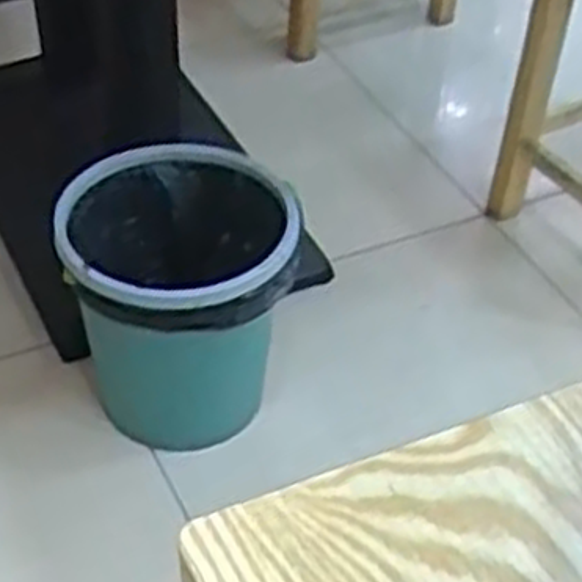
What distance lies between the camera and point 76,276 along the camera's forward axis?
1180 millimetres

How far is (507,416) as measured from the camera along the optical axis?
384mm

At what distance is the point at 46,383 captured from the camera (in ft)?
4.548

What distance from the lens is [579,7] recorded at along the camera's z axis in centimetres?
154.8

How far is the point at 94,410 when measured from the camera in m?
1.362

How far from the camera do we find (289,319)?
1679 millimetres

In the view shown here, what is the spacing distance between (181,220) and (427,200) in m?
0.602

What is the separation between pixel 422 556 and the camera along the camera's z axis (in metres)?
0.340

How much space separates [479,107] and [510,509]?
2.037 meters

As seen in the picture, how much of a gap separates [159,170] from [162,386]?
25.9 centimetres

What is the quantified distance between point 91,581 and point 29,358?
14.18 inches

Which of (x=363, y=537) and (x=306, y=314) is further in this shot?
(x=306, y=314)

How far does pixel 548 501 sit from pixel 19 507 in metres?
0.973

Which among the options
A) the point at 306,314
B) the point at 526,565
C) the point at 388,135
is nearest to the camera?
the point at 526,565

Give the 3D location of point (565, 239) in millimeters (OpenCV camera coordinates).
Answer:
(420, -76, 1810)

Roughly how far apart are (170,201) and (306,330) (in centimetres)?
41.7

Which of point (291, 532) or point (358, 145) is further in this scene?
point (358, 145)

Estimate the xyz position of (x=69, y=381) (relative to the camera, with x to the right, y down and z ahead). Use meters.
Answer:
(-0.279, 0.114, 1.400)

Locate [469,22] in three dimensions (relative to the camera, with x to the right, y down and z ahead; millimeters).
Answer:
(333, -502, 2254)

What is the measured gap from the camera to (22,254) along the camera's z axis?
1.621m

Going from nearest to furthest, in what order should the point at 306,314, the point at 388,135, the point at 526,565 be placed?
the point at 526,565, the point at 306,314, the point at 388,135

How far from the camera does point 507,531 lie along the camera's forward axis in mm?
347
